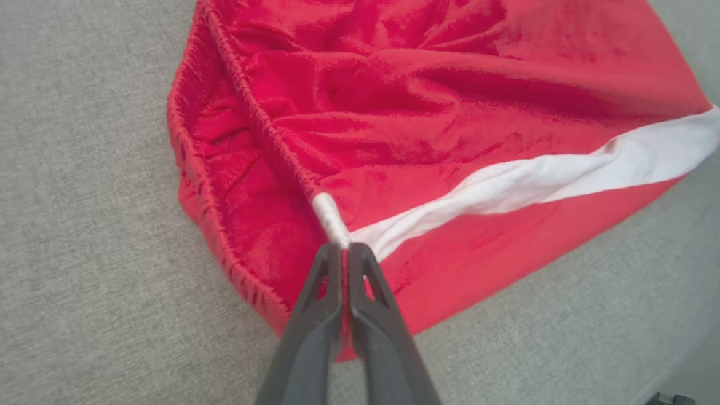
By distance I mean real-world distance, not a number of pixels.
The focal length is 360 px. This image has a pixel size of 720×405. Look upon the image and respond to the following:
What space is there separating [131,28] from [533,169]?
197 mm

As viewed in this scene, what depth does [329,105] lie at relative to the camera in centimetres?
15.6

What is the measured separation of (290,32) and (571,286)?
0.588 feet

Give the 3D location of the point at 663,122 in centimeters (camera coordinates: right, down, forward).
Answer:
(17.4, -4.6, 20.5)

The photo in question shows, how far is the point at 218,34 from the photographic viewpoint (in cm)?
14.6

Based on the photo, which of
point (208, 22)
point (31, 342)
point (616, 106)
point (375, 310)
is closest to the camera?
point (375, 310)

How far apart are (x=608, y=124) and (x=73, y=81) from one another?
263 mm

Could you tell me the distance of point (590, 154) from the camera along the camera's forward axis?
18.4cm

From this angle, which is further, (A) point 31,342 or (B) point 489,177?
(B) point 489,177

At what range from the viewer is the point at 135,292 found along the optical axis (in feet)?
0.41

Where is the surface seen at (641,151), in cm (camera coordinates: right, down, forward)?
(15.2, -2.8, 19.3)

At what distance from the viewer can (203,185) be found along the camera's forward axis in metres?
0.13

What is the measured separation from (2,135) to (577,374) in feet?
0.86

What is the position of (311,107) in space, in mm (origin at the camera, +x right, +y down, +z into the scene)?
(-21, -40, 152)

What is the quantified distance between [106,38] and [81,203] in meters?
0.08

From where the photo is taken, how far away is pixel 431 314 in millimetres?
143

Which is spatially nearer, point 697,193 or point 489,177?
point 489,177

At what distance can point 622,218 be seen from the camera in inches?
7.39

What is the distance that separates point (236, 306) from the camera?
131 mm

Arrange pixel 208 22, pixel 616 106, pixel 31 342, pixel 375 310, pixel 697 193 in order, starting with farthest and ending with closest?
pixel 697 193
pixel 616 106
pixel 208 22
pixel 31 342
pixel 375 310

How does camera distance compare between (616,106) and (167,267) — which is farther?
(616,106)

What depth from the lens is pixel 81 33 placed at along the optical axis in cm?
15.7

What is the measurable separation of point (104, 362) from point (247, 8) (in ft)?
0.50
